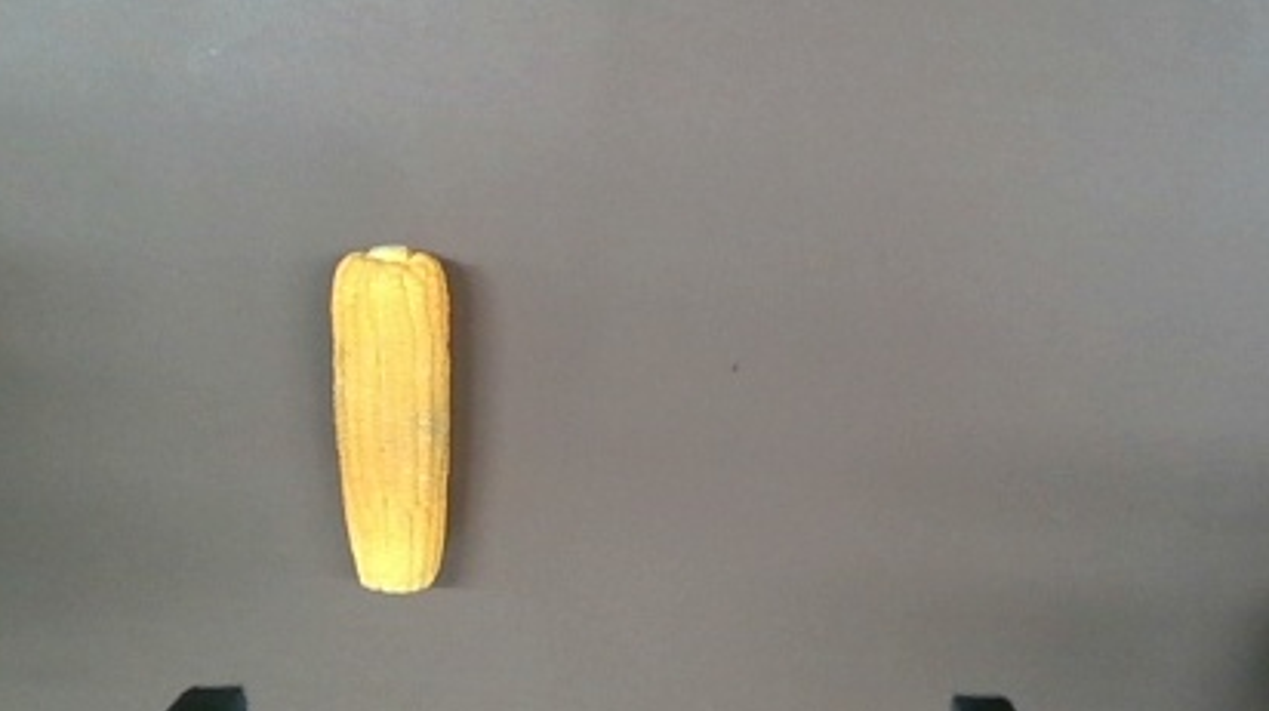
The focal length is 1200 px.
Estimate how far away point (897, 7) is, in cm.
53.1
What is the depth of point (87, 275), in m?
0.56
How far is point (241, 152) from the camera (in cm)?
54.9
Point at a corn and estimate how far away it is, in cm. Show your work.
Position in the image: (389, 293)
Edge pixels: (389, 247), (389, 589)
Apparent size = 589 − 247 = 342 px
True size ≈ 15.4 cm
Distance from the camera = focal length × true size / apparent size = 1200 × 15.4 / 342 = 54.0 cm
